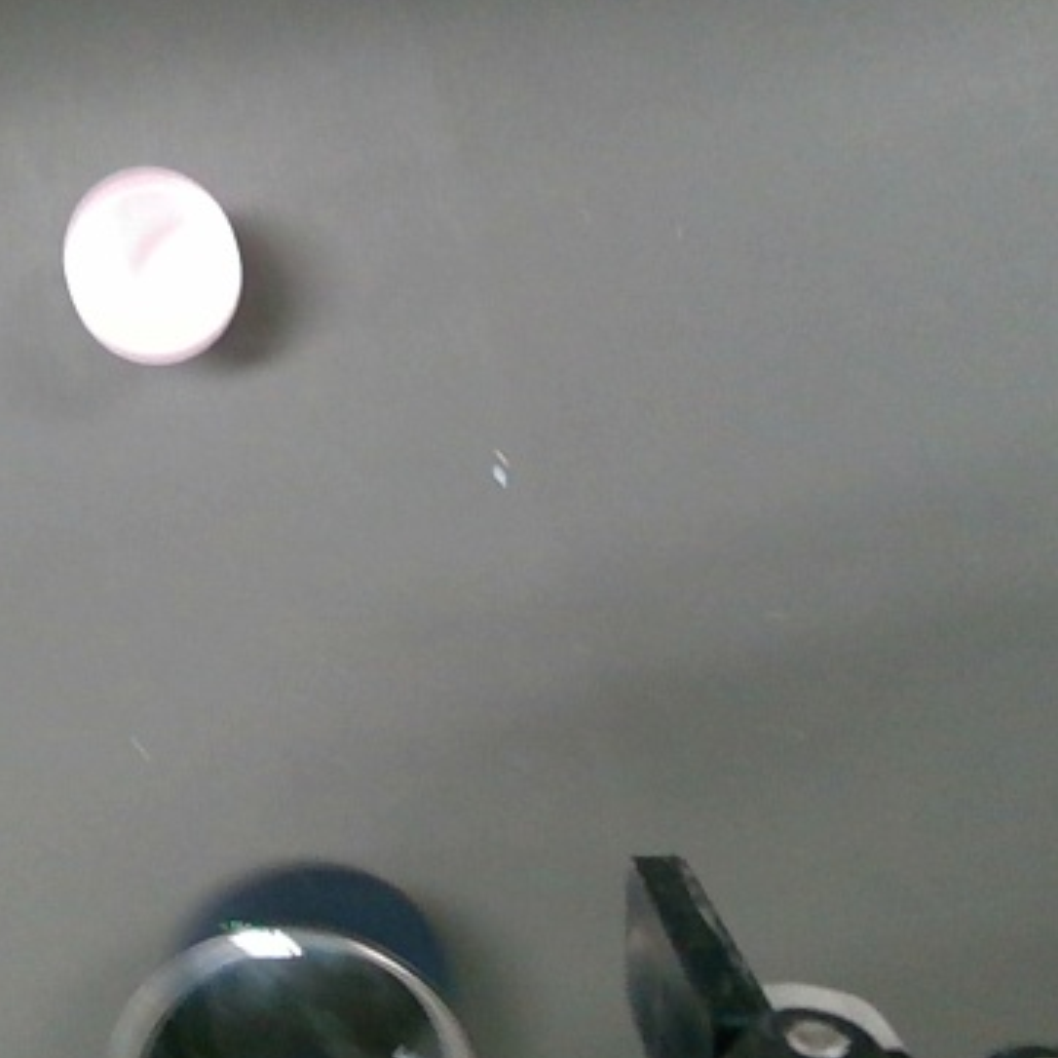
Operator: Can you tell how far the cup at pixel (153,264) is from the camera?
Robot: 510 millimeters
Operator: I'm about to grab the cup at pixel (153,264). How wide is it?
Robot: 77 millimeters
